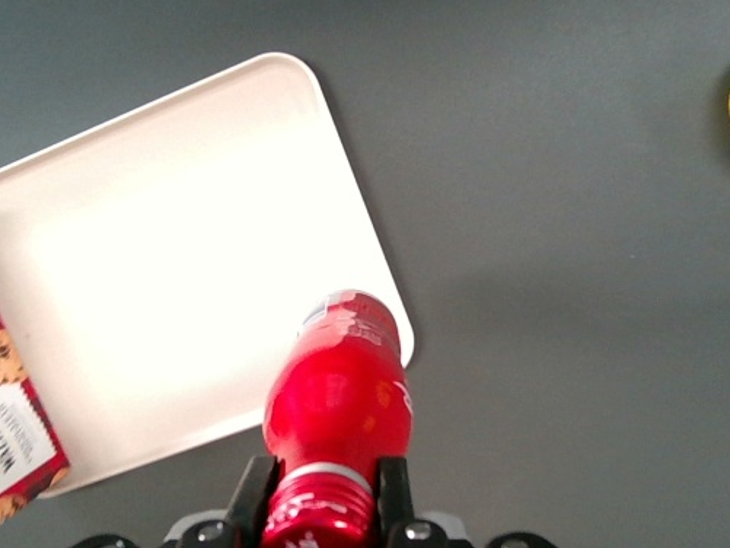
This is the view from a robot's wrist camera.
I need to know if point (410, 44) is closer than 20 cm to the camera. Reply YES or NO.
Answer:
NO
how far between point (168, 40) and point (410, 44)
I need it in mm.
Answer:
about 177 mm
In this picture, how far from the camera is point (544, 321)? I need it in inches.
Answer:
about 16.9 in
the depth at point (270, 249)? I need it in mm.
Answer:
about 429 mm
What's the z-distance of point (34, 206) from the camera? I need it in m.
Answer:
about 0.431 m
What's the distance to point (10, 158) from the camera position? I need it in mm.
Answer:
about 430 mm
